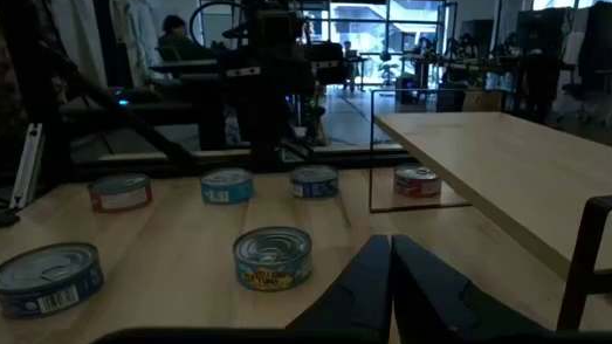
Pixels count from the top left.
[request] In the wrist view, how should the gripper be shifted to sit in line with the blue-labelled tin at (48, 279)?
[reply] About 294mm left and 147mm down.
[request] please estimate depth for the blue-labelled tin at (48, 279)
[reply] Its depth is about 348mm.
